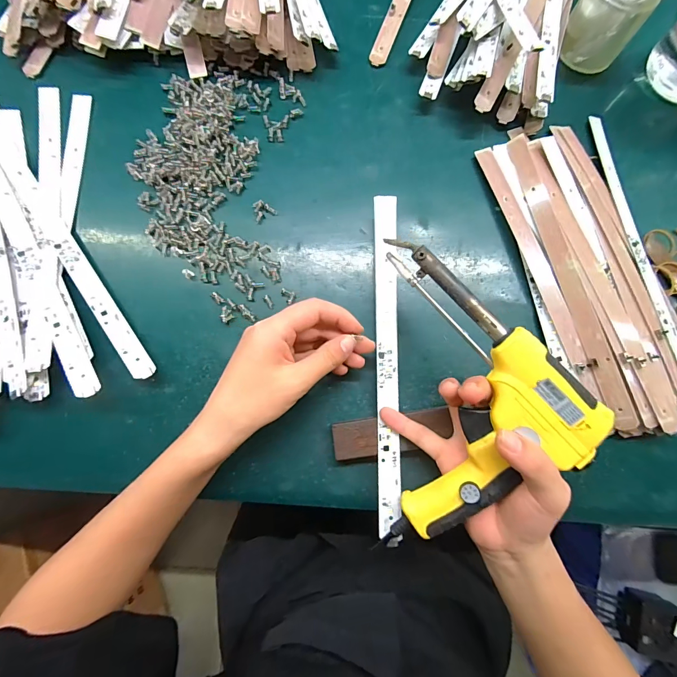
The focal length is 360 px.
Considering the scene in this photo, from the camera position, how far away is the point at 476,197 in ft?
1.115

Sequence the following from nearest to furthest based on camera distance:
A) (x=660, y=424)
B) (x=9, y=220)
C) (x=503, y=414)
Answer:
1. (x=503, y=414)
2. (x=660, y=424)
3. (x=9, y=220)

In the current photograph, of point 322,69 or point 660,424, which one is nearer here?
point 660,424

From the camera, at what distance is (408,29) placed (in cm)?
35.8

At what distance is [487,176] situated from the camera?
32.8 cm

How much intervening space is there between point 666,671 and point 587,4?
935 millimetres

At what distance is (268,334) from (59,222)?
9.84 inches

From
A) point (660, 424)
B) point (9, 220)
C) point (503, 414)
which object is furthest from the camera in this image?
point (9, 220)

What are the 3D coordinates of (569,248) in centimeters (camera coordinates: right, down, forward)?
(21.0, -8.1, 30.3)

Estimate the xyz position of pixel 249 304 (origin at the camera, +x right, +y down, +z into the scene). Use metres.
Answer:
(-0.078, -0.031, 0.327)

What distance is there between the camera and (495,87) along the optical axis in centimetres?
31.7

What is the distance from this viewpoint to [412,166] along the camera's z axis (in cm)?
34.3

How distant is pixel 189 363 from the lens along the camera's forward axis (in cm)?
32.3

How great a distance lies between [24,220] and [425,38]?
0.422m

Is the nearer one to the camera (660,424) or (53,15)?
(660,424)

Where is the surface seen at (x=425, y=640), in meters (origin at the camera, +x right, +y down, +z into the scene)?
(0.074, 0.247, 0.296)

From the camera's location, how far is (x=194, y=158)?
34.5cm

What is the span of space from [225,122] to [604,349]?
0.408 metres

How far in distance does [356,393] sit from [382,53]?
0.349m

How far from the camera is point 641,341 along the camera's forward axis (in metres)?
0.287

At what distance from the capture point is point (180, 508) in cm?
27.1

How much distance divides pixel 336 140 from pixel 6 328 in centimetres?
33.9

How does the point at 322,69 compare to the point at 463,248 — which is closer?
the point at 463,248
